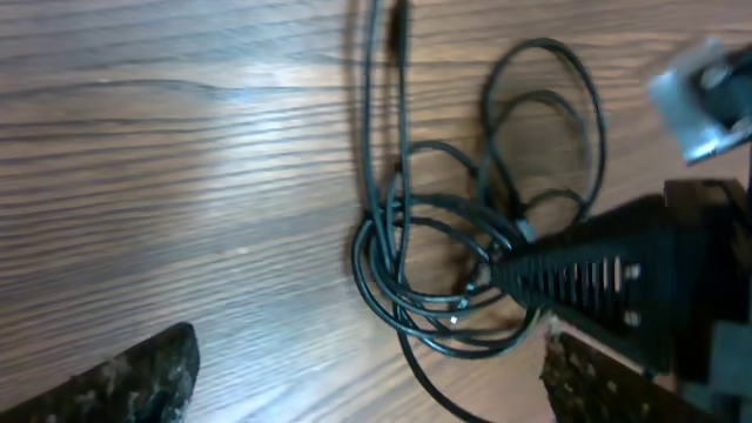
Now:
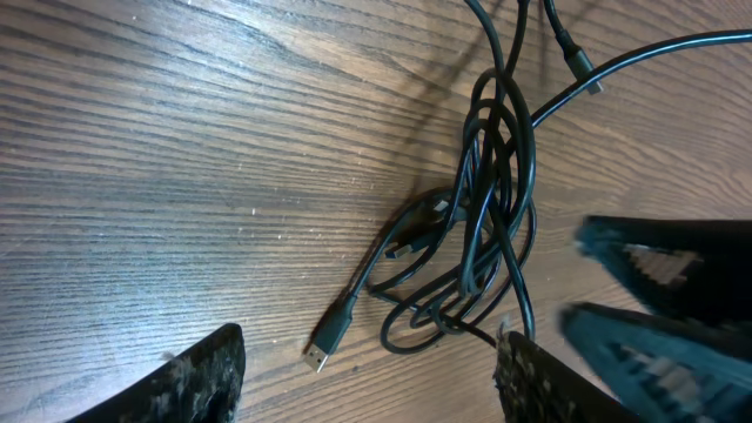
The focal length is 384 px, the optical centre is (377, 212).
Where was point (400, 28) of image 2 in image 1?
[323, 22]
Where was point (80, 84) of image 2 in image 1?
[38, 188]
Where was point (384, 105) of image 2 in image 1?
[340, 103]
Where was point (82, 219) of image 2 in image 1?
[86, 305]
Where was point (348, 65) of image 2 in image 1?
[283, 79]
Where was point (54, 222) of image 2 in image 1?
[63, 315]
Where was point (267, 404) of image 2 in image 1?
out of view
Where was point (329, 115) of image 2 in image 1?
[283, 134]
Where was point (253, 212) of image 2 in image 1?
[243, 251]
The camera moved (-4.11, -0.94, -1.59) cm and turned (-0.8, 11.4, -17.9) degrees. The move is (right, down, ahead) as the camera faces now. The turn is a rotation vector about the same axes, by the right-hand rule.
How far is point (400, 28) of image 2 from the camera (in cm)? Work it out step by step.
In image 1: (323, 22)
Lens distortion: small
Corrected for the turn = (323, 22) rotated by (0.8, -11.4, 17.9) degrees = (308, -11)
Disparity in x = 308 − 400 = -92 px
Pixels from centre = 308 − 377 = -69 px
Depth = (focal length × move right − pixels from centre × move ahead) ÷ disparity = (384 × (-4.11) − (-69) × (-1.59)) ÷ (-92) = (-1578.24 − 109.71) ÷ (-92) = -1687.95 ÷ (-92) = 18.3 cm
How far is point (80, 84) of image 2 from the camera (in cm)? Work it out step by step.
In image 1: (38, 188)
Lens distortion: small
Corrected for the turn = (38, 188) rotated by (0.8, -11.4, 17.9) degrees = (-96, 35)
Disparity in x = -96 − 80 = -176 px
Pixels from centre = -96 − 377 = -473 px
Depth = (focal length × move right − pixels from centre × move ahead) ÷ disparity = (384 × (-4.11) − (-473) × (-1.59)) ÷ (-176) = (-1578.24 − 752.07) ÷ (-176) = -2330.31 ÷ (-176) = 13.2 cm
